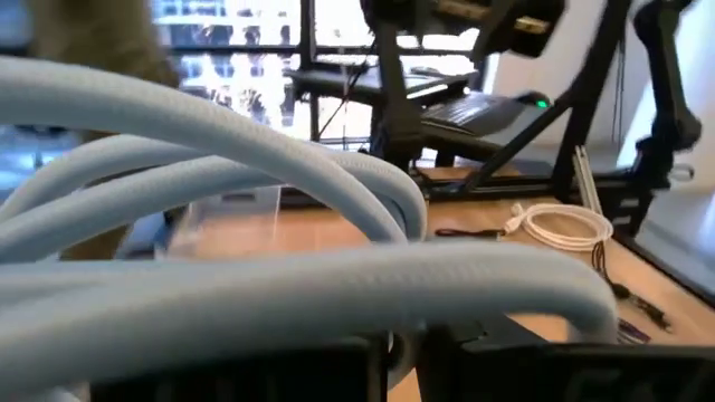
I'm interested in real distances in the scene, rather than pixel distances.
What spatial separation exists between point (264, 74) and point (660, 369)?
334.1cm

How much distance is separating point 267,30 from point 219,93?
667mm

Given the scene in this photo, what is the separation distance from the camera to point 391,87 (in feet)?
2.128

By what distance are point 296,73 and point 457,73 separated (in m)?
0.558

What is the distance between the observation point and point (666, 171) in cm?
79.5

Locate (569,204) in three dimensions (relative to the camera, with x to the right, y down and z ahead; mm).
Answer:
(393, 1, 679)

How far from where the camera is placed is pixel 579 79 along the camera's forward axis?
66.3 centimetres

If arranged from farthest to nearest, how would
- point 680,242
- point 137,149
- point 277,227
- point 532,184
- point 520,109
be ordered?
point 680,242 → point 520,109 → point 532,184 → point 277,227 → point 137,149

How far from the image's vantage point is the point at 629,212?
0.811 m

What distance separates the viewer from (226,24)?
2.866 metres

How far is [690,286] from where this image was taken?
20.44 inches

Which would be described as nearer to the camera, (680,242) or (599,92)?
(599,92)

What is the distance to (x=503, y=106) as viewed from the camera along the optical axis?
1153 millimetres

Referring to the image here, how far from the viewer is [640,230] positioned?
84.3 centimetres

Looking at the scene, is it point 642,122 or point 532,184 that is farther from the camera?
point 642,122

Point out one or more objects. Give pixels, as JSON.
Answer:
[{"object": "light blue cable", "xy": [369, 278]}]

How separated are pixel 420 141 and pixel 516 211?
0.232 meters

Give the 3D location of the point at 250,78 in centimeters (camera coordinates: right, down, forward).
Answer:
(-93.7, -107.1, 306.7)
